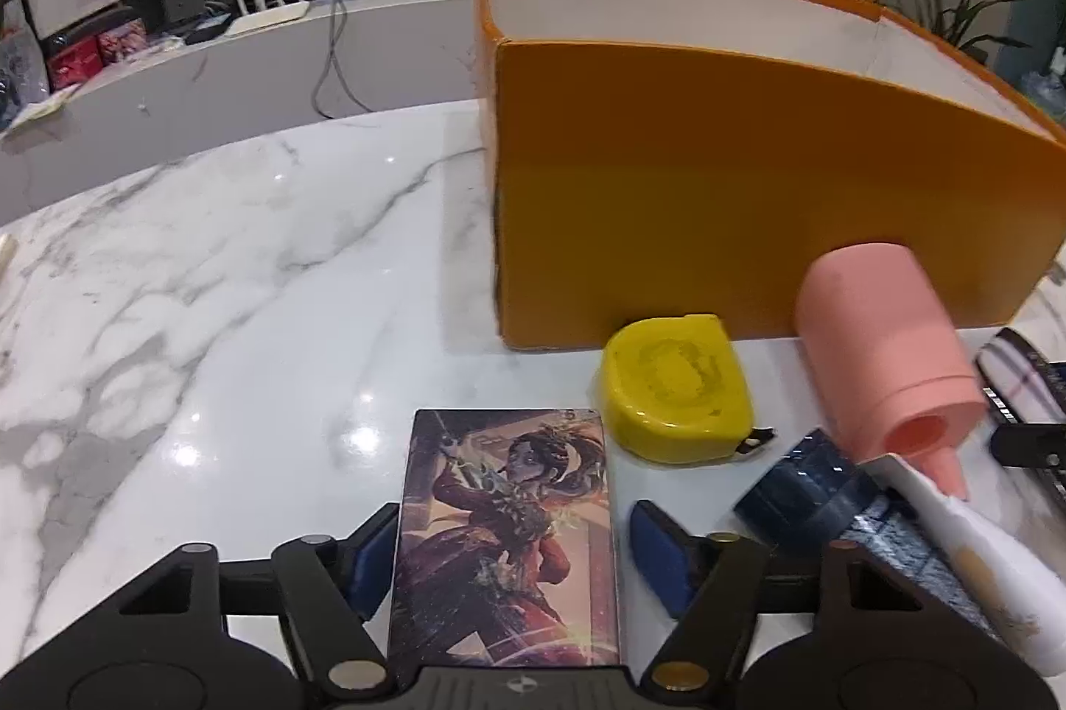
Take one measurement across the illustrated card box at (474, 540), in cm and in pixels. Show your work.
Real size ≈ 5.2 cm
Endpoints: (398, 543), (612, 535)
Apparent size = √((612 - 398)² + (543 - 535)²) = 214 px
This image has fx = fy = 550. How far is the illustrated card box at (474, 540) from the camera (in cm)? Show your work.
Depth = focal length × real size / apparent size = 550 × 5.2 / 214 = 13.4 cm
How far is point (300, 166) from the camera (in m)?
0.299
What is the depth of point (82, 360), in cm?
20.5
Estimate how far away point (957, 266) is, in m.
0.178
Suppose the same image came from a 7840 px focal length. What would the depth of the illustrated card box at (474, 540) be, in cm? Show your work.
Depth = focal length × real size / apparent size = 7840 × 5.2 / 214 = 190.5 cm
